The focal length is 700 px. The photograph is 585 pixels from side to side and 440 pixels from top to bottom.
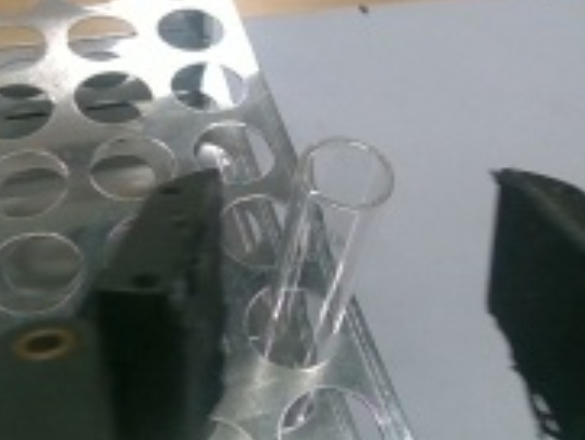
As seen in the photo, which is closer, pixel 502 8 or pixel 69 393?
pixel 69 393

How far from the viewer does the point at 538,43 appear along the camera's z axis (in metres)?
0.330

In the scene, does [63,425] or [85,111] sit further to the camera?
[85,111]

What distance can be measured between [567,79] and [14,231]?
0.258 meters

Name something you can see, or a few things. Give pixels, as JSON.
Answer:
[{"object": "glass tube", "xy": [331, 253]}]

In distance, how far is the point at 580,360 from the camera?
7.8 centimetres

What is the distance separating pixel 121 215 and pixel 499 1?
0.264 metres

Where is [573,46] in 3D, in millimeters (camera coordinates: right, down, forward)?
(133, -82, 332)

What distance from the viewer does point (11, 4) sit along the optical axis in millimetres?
194

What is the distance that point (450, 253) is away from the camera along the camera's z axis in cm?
24.8

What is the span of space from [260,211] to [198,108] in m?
0.035

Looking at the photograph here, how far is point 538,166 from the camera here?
280 mm

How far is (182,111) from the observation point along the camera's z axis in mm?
172

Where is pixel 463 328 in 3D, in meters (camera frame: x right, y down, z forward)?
(0.056, 0.035, 0.229)

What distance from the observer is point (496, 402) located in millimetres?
214

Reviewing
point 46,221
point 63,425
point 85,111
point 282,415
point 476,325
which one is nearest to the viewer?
point 63,425

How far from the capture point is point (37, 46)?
7.11 inches
